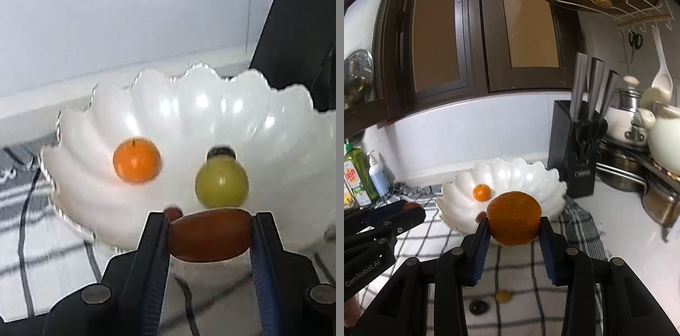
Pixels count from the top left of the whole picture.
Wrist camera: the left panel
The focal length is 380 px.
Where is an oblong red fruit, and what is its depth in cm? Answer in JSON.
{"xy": [212, 234], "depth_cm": 11.2}
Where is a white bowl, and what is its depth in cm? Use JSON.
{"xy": [275, 109], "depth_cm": 41.3}
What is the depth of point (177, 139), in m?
0.417
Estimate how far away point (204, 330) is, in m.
0.241
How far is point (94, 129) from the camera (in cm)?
37.2
